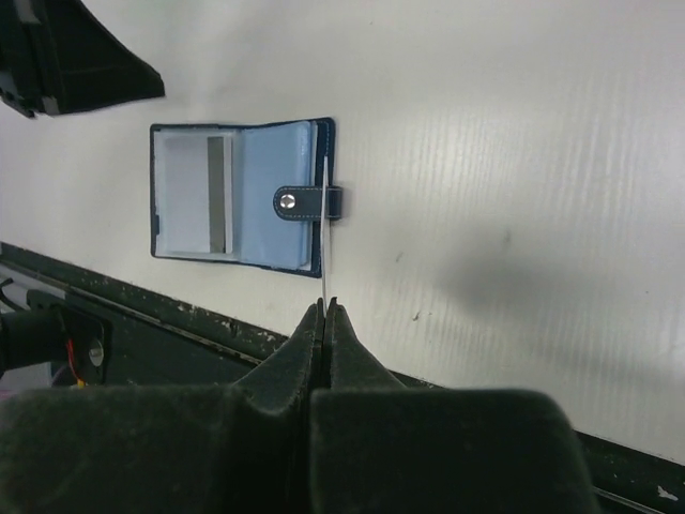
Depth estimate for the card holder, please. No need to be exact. approx. 12 inches
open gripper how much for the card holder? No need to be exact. approx. 4 inches
